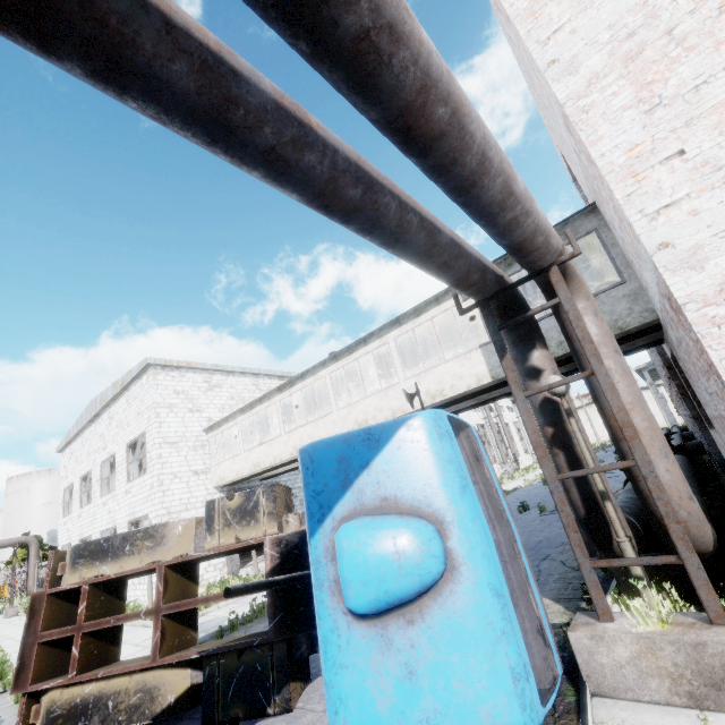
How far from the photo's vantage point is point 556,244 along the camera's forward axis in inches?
183

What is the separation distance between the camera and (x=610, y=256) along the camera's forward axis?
328 inches

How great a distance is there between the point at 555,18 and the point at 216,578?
21709mm

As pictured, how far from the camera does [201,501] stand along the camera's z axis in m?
17.9

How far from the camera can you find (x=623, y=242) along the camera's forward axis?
703 centimetres

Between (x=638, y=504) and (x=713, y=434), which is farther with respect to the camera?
(x=713, y=434)

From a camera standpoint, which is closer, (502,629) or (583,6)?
(502,629)

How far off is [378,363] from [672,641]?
1336 cm

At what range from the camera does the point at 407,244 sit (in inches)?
146

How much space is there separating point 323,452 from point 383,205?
8.77ft

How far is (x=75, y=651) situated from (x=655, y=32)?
1247cm

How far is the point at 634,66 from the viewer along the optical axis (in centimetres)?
493

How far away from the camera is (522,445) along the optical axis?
57688 mm

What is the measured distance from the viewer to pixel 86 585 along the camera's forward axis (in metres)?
6.29

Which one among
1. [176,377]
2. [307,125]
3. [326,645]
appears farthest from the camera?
[176,377]

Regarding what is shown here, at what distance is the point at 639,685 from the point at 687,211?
17.4 ft

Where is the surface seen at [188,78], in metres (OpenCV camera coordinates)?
(-0.93, -1.52, 1.95)

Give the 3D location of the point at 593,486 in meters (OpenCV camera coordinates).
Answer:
(3.20, 1.72, 5.04)

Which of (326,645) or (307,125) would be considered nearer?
(307,125)

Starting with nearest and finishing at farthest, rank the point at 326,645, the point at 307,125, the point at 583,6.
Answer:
1. the point at 307,125
2. the point at 326,645
3. the point at 583,6

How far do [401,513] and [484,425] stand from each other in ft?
155

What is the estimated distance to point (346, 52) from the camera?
6.46ft

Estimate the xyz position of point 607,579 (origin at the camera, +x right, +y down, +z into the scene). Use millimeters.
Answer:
(4617, 4084, 6824)
